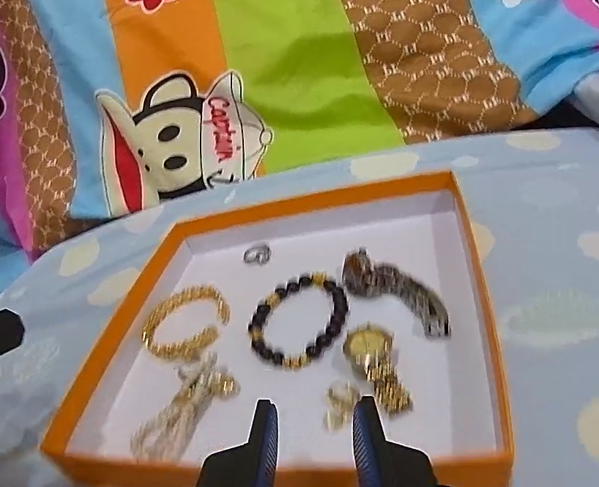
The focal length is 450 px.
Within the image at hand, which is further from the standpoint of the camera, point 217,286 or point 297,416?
point 217,286

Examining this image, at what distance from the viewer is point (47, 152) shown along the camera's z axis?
22.68 inches

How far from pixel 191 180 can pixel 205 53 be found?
15.7 centimetres

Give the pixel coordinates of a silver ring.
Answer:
(256, 254)

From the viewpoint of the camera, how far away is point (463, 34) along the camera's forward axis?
448 mm

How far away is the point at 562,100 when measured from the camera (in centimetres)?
38.3

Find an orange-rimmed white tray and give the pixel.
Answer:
[486,323]

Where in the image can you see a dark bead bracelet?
(300,323)

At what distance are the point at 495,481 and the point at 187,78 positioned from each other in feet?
1.68

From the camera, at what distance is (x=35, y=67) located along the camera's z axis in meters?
0.56

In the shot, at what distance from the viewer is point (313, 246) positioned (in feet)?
1.02

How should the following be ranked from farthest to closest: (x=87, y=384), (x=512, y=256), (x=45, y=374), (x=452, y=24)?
1. (x=452, y=24)
2. (x=45, y=374)
3. (x=512, y=256)
4. (x=87, y=384)

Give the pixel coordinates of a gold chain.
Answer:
[183,405]

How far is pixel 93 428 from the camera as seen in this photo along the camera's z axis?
8.41 inches

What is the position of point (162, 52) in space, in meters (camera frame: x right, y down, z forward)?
(-0.164, -0.235, 0.501)

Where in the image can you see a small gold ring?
(340, 397)

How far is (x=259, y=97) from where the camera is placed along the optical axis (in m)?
0.50

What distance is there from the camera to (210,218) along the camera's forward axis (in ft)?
1.10

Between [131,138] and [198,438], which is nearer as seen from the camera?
[198,438]

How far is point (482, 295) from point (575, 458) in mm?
86

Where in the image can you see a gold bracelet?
(185, 323)

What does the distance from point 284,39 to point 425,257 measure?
1.100 ft

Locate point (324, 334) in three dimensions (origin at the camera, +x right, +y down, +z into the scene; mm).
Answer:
(13, 46, 227)
